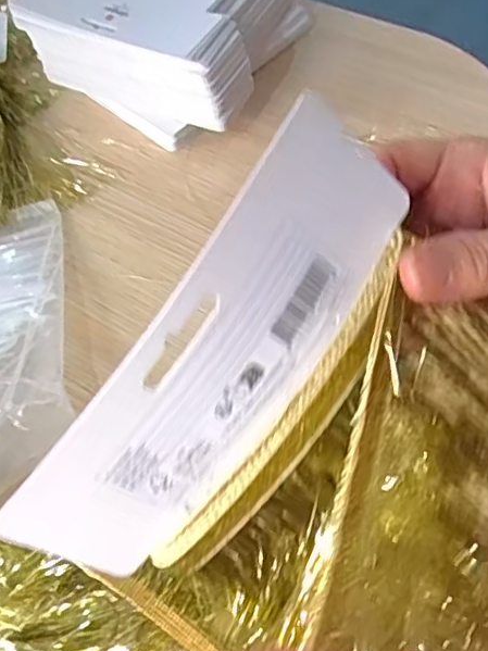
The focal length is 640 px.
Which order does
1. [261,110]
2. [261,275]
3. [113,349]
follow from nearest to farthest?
[261,275]
[113,349]
[261,110]

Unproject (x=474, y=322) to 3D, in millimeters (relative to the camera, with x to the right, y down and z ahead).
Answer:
(82, -1, 225)

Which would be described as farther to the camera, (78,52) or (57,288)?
(78,52)

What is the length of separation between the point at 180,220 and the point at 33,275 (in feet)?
0.363

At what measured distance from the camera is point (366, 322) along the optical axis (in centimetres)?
20.1

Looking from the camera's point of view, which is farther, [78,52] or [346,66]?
[346,66]

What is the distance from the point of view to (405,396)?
0.196 metres

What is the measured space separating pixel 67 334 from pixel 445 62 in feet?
1.222

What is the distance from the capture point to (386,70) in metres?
0.535

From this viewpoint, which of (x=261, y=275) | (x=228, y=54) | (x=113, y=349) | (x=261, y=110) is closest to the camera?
(x=261, y=275)

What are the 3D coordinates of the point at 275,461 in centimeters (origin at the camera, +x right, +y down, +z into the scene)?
(1.0, 4.4, 20.3)

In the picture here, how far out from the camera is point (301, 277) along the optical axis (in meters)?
0.197

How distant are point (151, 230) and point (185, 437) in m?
0.289

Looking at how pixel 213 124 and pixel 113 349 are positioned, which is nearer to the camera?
pixel 113 349

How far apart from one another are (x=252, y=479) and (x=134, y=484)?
38mm

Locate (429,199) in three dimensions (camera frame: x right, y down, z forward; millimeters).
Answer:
(71, -48, 244)

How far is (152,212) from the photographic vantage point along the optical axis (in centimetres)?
47.5

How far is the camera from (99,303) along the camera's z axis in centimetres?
43.6

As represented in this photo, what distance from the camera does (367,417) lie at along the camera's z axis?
0.187 meters

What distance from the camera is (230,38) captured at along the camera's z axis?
1.527 feet

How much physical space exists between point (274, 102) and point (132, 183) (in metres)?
0.136

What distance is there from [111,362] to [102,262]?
8.1 centimetres

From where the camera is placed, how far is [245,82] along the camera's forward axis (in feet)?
1.586
